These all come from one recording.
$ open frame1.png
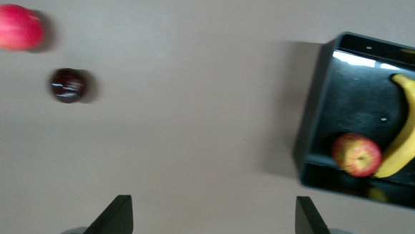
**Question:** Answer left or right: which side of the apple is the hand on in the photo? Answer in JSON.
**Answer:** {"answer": "left"}

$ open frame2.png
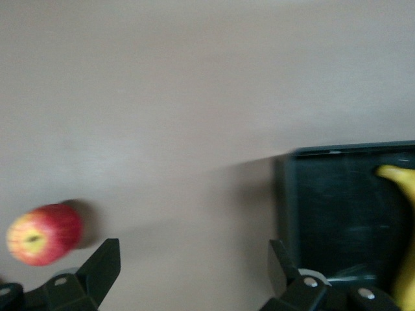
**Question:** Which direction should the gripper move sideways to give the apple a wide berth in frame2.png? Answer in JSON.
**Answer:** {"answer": "right"}

